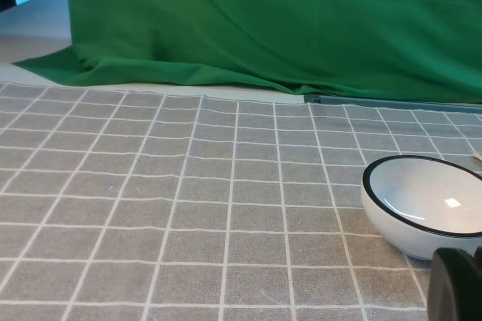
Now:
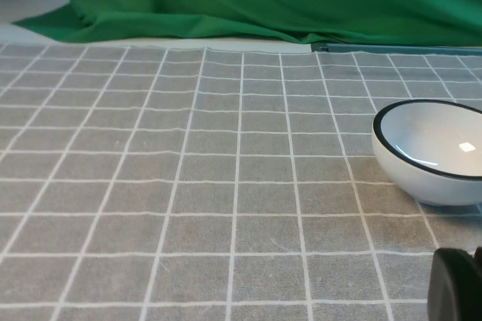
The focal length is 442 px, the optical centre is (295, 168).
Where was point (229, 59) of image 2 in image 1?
[224, 107]
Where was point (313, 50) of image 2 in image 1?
[306, 101]
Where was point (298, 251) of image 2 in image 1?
[288, 303]
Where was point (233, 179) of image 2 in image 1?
[224, 227]
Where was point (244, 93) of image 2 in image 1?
[238, 141]
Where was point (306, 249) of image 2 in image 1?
[295, 301]
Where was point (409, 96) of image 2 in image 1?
[397, 149]
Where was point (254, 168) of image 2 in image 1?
[246, 217]
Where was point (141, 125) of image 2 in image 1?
[135, 171]
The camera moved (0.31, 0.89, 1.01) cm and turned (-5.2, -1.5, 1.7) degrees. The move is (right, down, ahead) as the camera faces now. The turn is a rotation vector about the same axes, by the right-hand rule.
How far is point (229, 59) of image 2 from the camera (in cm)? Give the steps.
In image 1: (224, 107)
Lens distortion: small
With the camera's turn undone = (224, 107) rotated by (5.2, 1.5, -1.7) degrees = (232, 68)
Parallax in y = 68 - 59 = 9 px, too small to triangulate
Depth by eye ≈ 55.9 cm
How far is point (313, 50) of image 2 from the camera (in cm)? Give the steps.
In image 1: (306, 101)
Lens distortion: small
With the camera's turn undone = (306, 101) rotated by (5.2, 1.5, -1.7) degrees = (315, 59)
Parallax in y = 59 - 50 = 9 px, too small to triangulate
Depth by eye ≈ 60.1 cm
